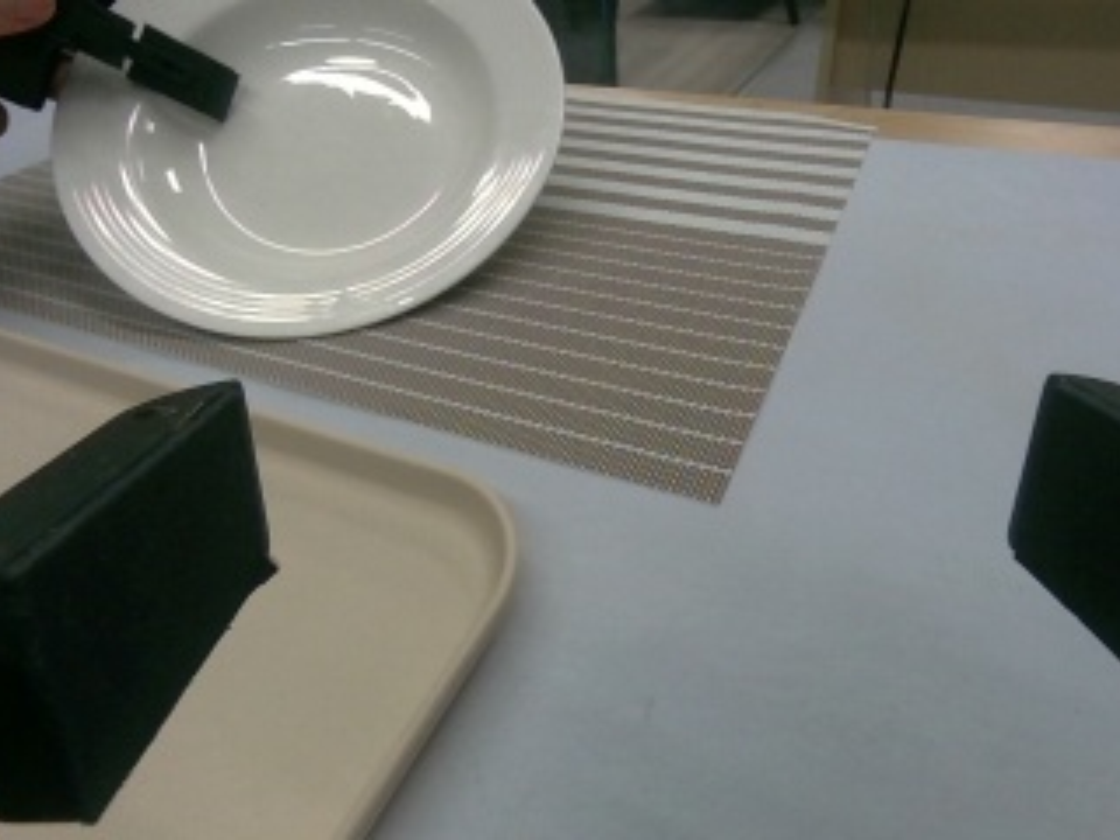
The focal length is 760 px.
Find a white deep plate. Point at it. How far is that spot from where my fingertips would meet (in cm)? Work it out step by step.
Where the fingertips would meet: pixel (643, 463), depth ≈ 11.2 cm
White deep plate: pixel (281, 222), depth ≈ 31.5 cm
Ahead = object depth - fingertip depth = 31.5 - 11.2 = 20.3 cm
Right of the fingertips ≈ -13.4 cm
Down from the fingertips ≈ -8.8 cm
Distance = sqrt(ahead^2 + right^2 + down^2) = sqrt(20.3^2 + (-13.4)^2 + (-8.8)^2) = 25.9 cm
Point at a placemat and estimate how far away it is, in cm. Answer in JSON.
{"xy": [593, 358], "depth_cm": 26.6}
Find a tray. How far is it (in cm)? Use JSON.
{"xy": [313, 705], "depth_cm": 17.3}
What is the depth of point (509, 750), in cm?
16.4
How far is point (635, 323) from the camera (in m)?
0.28
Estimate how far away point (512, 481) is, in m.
0.23
